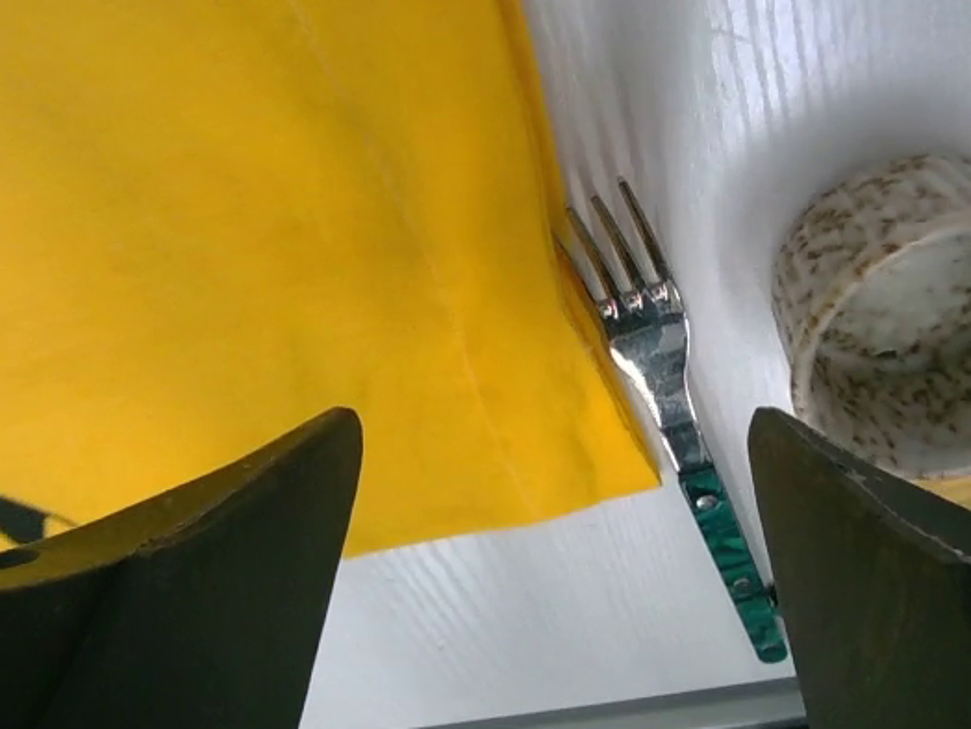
Does a forward move of 0.031 m leave the gripper's fingertips short of the fork near (642, 312)? Answer: yes
Moving the gripper left: does that take it toward the fork near (642, 312)? Answer: no
The speckled ceramic cup near (955, 312) is the destination. Which way should the fork near (642, 312) be pushed: left or right? Answer: right
